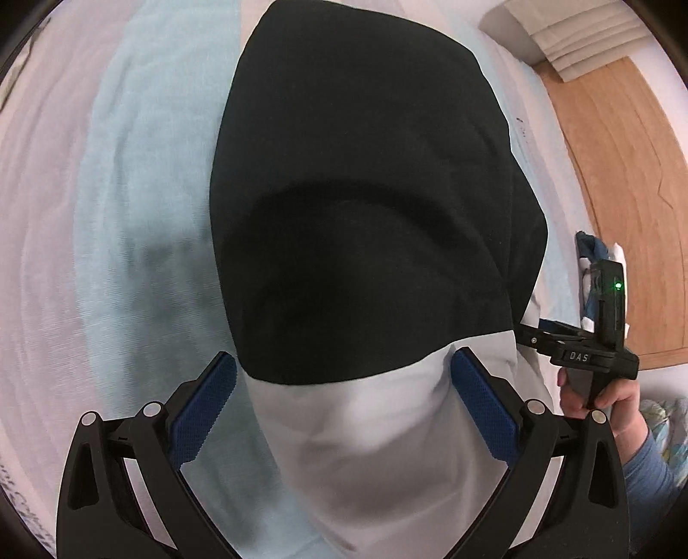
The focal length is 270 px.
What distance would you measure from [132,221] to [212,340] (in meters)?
0.074

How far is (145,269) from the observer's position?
10.1 cm

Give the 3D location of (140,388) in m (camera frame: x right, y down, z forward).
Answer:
(-0.096, 0.051, 0.091)

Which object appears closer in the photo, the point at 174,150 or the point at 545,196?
the point at 174,150

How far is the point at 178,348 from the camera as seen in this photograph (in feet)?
0.342

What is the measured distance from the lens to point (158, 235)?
0.347 ft

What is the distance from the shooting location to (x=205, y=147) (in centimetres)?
12.2

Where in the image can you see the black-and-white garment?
(366, 224)

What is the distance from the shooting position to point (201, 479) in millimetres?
95

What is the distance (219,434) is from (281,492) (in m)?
0.052

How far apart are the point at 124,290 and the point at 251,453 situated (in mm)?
105

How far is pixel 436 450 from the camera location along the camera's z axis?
3.64 inches

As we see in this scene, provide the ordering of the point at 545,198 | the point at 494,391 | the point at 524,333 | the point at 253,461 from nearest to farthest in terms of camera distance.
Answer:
the point at 494,391, the point at 253,461, the point at 524,333, the point at 545,198

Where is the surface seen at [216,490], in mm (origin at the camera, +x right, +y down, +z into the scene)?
(-68, 113, 97)

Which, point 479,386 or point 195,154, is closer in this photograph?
point 479,386

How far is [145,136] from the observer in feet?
0.343

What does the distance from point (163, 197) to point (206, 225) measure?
0.099ft

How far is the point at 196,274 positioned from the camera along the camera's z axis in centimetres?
11.3
